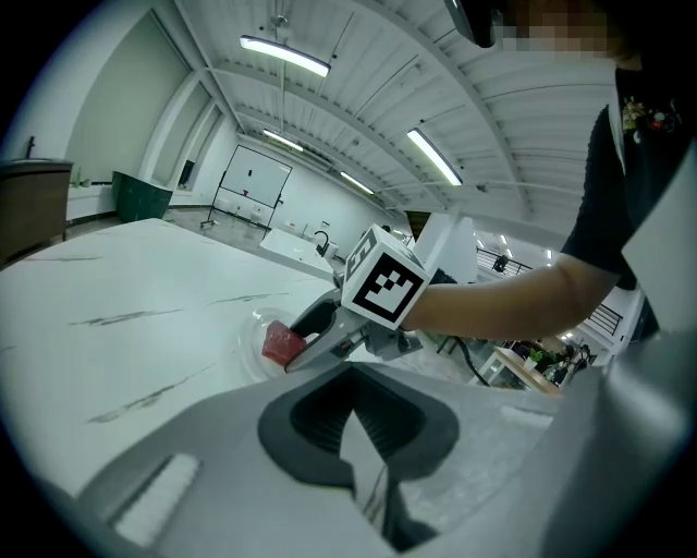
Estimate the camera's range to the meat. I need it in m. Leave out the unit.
0.19
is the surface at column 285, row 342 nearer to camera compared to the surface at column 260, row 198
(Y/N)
Y
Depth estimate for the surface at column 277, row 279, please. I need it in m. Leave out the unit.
0.45
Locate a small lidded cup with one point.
No small lidded cup visible
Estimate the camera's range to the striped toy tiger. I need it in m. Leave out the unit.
Not in frame
